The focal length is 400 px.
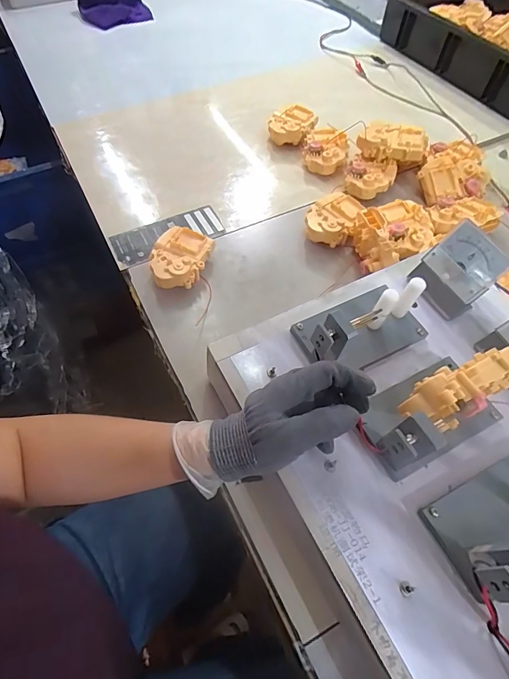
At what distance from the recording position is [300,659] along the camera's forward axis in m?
0.348

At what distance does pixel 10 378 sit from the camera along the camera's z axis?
0.529 metres

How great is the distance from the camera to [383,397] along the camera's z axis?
1.239 feet

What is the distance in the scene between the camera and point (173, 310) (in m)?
0.525

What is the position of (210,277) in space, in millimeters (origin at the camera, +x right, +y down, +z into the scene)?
(-62, -86, 542)

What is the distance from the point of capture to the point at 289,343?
16.42 inches

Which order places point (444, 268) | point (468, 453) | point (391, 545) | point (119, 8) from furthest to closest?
point (119, 8) → point (444, 268) → point (468, 453) → point (391, 545)

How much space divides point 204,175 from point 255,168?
0.090 meters

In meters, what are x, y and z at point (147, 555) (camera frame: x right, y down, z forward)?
(-0.135, 0.268, 0.495)

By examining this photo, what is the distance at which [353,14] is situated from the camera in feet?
3.559

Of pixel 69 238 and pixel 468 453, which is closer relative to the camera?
pixel 468 453

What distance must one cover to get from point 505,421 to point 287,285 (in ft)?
0.949

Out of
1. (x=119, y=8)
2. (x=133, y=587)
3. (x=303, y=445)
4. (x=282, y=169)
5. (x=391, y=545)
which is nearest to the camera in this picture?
(x=303, y=445)

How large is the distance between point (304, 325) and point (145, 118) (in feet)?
1.986

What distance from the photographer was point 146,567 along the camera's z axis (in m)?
0.489

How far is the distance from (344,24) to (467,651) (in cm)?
128.0

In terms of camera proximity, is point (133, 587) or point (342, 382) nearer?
point (342, 382)

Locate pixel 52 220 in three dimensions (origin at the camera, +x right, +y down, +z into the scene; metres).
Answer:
(-0.471, -0.276, 0.880)

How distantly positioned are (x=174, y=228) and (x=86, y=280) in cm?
64.4

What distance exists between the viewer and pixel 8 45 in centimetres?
97.7

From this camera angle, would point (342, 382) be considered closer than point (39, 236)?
Yes

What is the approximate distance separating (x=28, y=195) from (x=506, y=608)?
3.204 feet

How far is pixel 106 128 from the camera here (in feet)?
2.404
